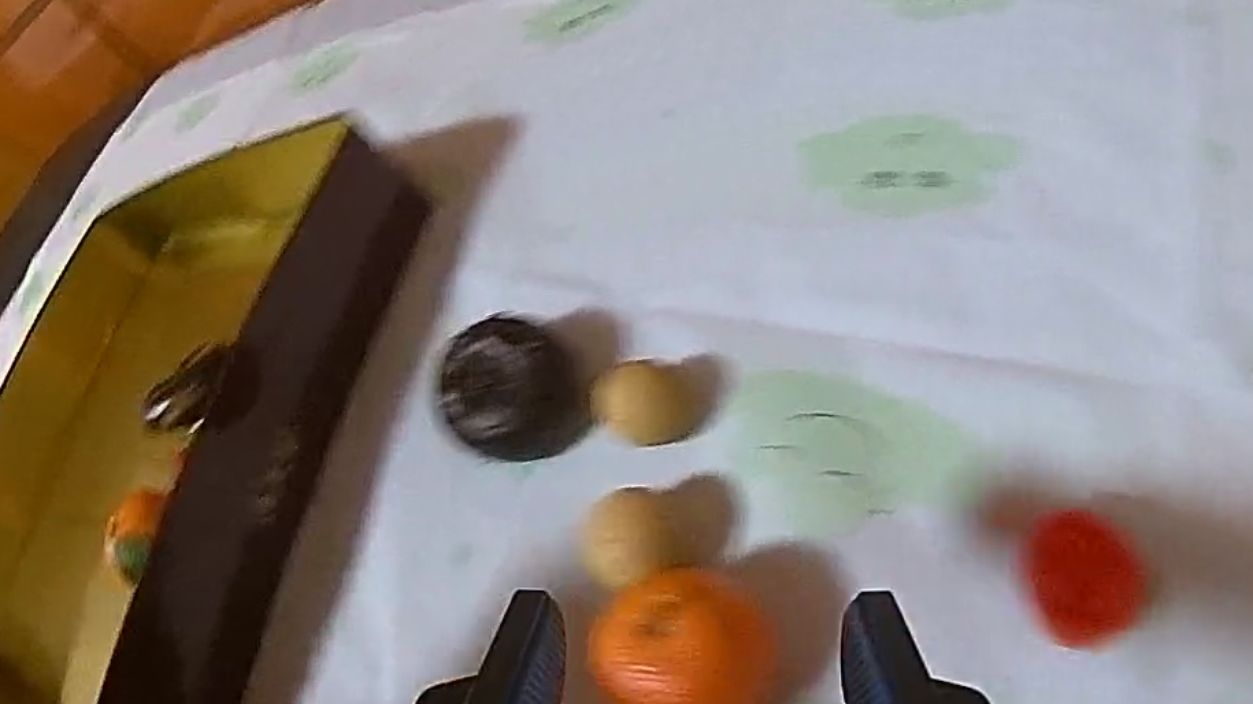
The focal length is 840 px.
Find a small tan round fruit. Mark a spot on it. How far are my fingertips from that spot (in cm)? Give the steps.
Where the fingertips would meet: pixel (708, 619), depth ≈ 12.9 cm
Small tan round fruit: pixel (638, 399), depth ≈ 22.2 cm
Forward = object depth - fingertip depth = 22.2 - 12.9 = 9.3 cm
Right of the fingertips ≈ -1.8 cm
Down from the fingertips ≈ -3.3 cm
Straight-line distance = √(forward² + right² + down²) = √(9.3² + (-1.8)² + (-3.3)²) = 10.0 cm
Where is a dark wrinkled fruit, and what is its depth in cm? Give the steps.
Position in the image: (510, 386)
Edges: (491, 316), (523, 461)
Size in the image = √((523 - 491)² + (461 - 316)²) = 148 px
Actual size ≈ 4.4 cm
Depth = focal length · actual size / size in the image = 840 · 4.4 / 148 = 25.0 cm
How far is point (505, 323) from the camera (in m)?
0.244
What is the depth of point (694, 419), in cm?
23.4
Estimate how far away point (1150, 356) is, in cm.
19.1
